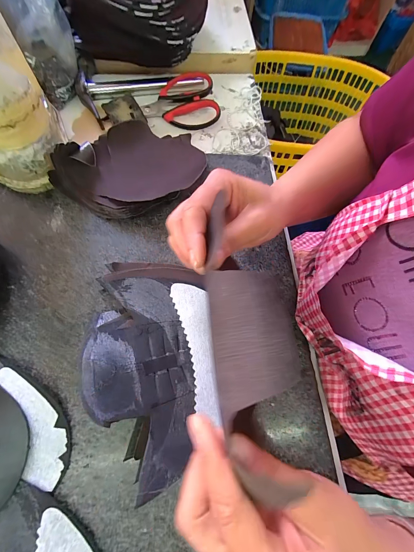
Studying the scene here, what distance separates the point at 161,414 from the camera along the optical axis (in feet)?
0.773

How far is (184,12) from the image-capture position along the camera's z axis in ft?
1.186

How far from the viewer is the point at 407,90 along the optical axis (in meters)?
0.224

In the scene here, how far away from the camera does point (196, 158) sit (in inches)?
14.66

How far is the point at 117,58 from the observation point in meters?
0.424

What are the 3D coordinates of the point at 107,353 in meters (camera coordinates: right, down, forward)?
(-0.096, 0.075, 0.252)

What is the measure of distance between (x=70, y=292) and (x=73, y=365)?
8.4 centimetres

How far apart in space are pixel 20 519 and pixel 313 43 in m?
1.428

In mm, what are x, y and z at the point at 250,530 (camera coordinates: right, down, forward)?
(22, 129, 132)

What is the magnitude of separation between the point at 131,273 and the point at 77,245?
0.309 feet

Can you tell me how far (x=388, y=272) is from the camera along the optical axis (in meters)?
0.209

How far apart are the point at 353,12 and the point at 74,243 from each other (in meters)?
1.801

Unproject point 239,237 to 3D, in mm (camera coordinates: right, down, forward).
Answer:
(27, -32, 214)

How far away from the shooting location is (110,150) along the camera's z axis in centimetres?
36.7

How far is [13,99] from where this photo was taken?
0.892 feet

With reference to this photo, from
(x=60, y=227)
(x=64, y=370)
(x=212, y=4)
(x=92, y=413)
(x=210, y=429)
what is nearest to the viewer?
(x=210, y=429)

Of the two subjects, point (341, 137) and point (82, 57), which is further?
point (82, 57)

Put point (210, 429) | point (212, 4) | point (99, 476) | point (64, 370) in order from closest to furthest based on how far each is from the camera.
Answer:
point (210, 429) → point (99, 476) → point (64, 370) → point (212, 4)

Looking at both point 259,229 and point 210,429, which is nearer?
point 210,429

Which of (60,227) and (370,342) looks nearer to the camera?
(370,342)

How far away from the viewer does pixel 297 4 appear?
1.191 metres

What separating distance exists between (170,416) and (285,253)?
23.8 centimetres

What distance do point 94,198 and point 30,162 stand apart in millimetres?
80
